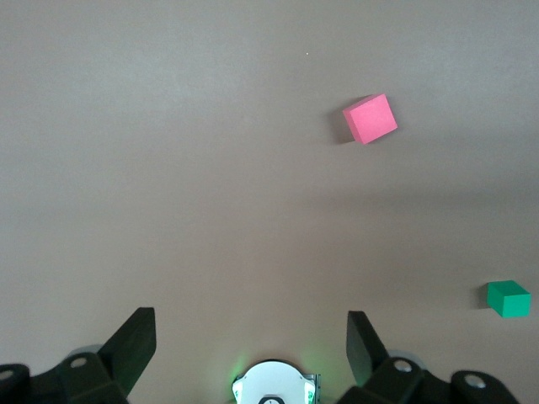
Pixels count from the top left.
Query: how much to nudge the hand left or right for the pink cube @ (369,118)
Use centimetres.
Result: Right: 16.3 cm
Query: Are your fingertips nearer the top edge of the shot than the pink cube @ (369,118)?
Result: No
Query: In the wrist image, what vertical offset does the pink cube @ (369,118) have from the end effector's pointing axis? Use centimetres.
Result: Up: 16.9 cm
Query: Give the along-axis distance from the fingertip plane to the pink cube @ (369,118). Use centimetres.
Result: 36.6 cm
